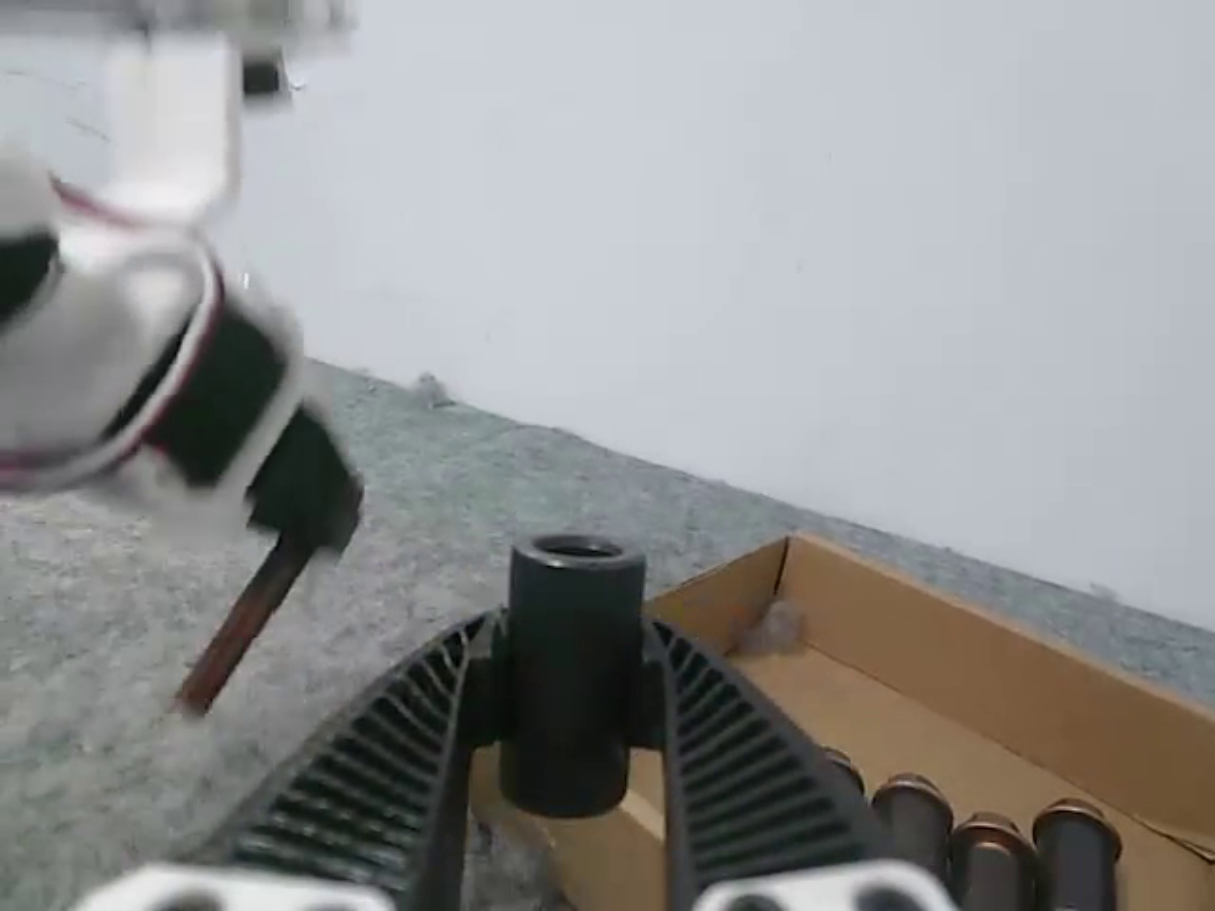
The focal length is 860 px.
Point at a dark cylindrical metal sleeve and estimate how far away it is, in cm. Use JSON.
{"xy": [576, 583], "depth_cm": 11.0}
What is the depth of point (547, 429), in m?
0.558
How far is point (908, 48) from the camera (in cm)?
40.3
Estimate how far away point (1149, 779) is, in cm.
26.1
